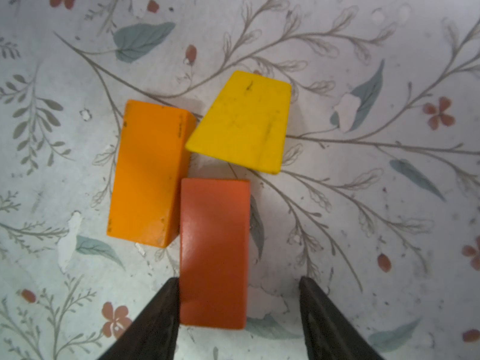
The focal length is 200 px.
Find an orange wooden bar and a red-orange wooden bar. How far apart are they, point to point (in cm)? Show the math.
Orange wooden bar: pixel (149, 174), depth: about 8.8 cm
Red-orange wooden bar: pixel (215, 249), depth: about 8.5 cm
Gap across the image: about 4.2 cm
Depth gap = 8.8 - 8.5 = 0.3 cm
Distance = sqrt(gap across the image^2 + depth gap^2) = sqrt(4.2^2 + 0.3^2) = 4.2 cm
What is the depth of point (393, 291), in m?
0.095
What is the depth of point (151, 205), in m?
0.088
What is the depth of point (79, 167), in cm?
10.5
